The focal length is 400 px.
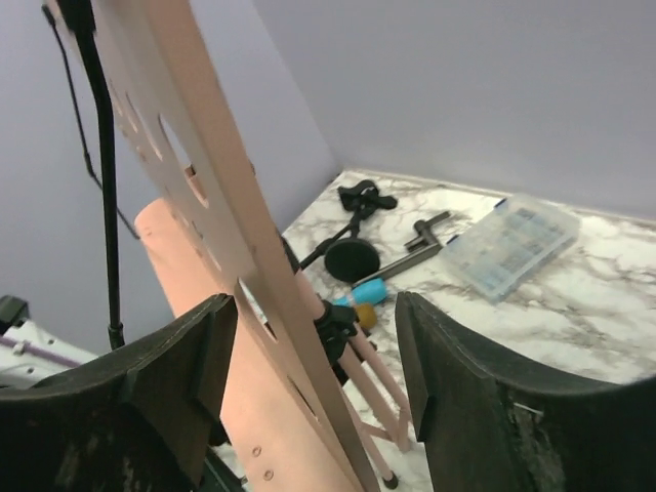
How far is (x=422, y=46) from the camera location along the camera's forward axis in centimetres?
70.7

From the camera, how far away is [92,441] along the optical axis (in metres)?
0.063

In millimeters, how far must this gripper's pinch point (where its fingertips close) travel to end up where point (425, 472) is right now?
493

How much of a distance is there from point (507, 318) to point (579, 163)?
292 millimetres

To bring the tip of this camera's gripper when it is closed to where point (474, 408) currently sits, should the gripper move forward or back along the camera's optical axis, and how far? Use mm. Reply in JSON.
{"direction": "back", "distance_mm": 79}

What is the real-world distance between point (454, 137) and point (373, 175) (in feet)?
0.942

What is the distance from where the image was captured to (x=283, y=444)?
0.754ft

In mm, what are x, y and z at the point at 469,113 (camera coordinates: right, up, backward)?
(259, 253, -747)

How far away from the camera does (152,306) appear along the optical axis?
3.011 feet

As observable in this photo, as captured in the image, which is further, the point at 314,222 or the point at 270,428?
the point at 314,222

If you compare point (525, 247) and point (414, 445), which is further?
point (525, 247)

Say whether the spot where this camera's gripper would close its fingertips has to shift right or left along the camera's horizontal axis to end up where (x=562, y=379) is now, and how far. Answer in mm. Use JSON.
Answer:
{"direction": "right", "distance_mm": 45}

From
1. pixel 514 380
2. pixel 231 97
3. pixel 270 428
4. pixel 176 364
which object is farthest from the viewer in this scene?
pixel 231 97

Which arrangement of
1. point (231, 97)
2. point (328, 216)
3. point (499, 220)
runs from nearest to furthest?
point (499, 220) → point (231, 97) → point (328, 216)

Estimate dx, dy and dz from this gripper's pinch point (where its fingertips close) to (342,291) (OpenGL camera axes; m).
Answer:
(0.030, -0.067, -0.671)

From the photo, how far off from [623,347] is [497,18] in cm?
50.1

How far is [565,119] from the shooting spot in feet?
2.074

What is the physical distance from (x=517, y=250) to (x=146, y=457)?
685 millimetres

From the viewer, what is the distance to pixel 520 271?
25.13 inches

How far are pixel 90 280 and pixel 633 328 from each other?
37.42 inches

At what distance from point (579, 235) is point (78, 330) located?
98.1 cm

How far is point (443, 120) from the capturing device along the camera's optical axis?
0.802 m

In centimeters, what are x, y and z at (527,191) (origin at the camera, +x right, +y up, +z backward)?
(38.9, 11.4, -79.1)

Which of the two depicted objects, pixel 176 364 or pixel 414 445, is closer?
pixel 176 364

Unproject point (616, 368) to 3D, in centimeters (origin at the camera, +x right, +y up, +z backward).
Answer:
(37.5, -15.7, -52.1)

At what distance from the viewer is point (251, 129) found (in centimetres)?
97.4

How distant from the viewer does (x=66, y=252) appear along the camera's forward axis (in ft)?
2.540
